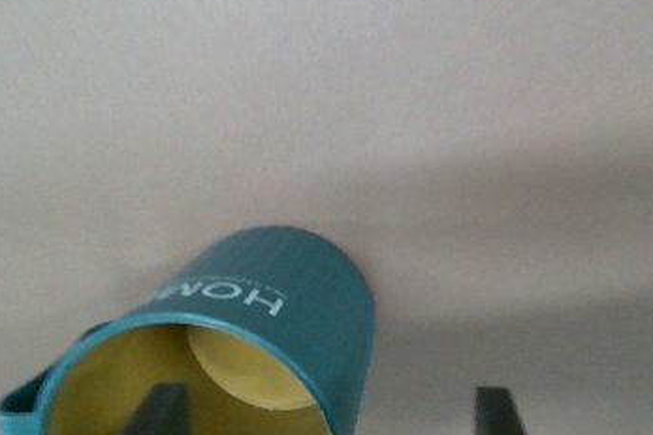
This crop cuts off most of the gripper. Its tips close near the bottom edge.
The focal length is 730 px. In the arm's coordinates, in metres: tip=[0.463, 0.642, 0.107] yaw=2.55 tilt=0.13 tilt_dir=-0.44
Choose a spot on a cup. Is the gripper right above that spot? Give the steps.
Cup: pixel (264, 326)
Spot straight below the gripper: (390, 276)
Gap right in the picture ≈ -0.024 m
Gap up in the picture ≈ 0.012 m (measured parallel to the ground, though from here the point appears below the landing spot)
Picture right, in the arm's axes = (cos(yaw), sin(yaw)) = (cos(2.55), sin(2.55)) = (-0.830, 0.558)
Picture up, in the arm's axes = (-sin(yaw), cos(yaw)) = (-0.558, -0.830)
Move = gap right * picture right + gap up * picture up = -0.024 * (-0.830, 0.558) + 0.012 * (-0.558, -0.830) = (0.013, -0.023) m
Target = tip + move = (0.463, 0.642) + (0.013, -0.023) = (0.476, 0.619) m
Length of the move = sqrt(0.013^2 + (-0.023)^2) = 0.026 m
Lined up (within 0.02 m)? 0.026 >= 0.02, so no
